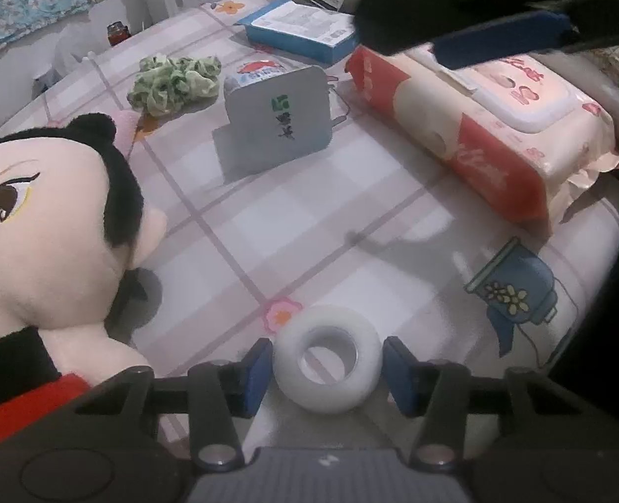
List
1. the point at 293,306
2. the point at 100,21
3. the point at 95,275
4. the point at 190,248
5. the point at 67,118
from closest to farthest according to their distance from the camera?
1. the point at 95,275
2. the point at 293,306
3. the point at 190,248
4. the point at 67,118
5. the point at 100,21

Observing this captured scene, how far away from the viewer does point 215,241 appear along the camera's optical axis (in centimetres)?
20.7

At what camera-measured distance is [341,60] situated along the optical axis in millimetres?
296

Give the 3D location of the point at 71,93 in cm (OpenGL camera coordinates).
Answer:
(-26.3, 17.4, -31.8)

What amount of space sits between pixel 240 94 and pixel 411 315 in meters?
0.151

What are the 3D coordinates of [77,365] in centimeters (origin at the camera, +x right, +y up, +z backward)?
(-8.4, -4.0, -10.9)

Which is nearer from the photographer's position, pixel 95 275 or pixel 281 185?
pixel 95 275

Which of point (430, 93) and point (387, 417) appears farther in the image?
point (430, 93)

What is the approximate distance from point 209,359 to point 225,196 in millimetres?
102

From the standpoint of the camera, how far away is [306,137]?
228mm

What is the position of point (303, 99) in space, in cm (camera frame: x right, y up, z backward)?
(-0.4, 9.2, -21.0)

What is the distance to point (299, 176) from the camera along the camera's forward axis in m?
0.227

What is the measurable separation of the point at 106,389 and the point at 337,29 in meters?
0.329

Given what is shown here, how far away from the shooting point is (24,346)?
102mm

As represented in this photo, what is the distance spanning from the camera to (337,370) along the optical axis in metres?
0.160

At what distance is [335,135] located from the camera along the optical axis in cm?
24.4

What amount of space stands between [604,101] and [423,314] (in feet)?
0.645

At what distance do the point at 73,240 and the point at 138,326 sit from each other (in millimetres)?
73

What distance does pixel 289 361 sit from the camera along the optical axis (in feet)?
0.472

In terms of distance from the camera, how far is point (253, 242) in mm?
205

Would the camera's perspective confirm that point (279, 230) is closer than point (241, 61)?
Yes

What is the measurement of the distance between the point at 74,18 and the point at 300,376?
1.697 metres

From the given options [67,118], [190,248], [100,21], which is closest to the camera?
[190,248]
